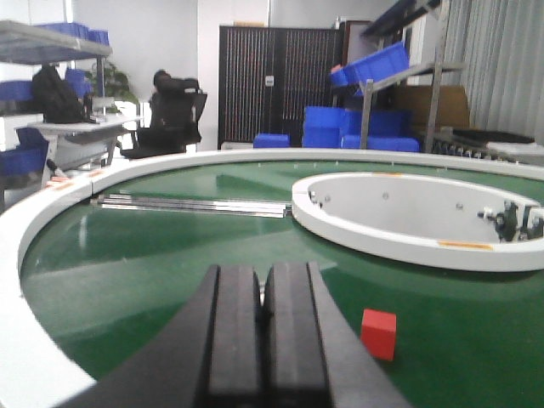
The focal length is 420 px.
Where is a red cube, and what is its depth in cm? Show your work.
Position in the image: (379, 333)
Edges: (361, 332), (395, 336)
Size in pixels = √((395 − 361)² + (336 − 332)²) = 34 px
True size ≈ 3.4 cm
Distance = focal length × true size / size in pixels = 420 × 3.4 / 34 = 42.0 cm
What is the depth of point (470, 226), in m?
1.104
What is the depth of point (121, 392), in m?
0.069
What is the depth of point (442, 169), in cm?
163.0
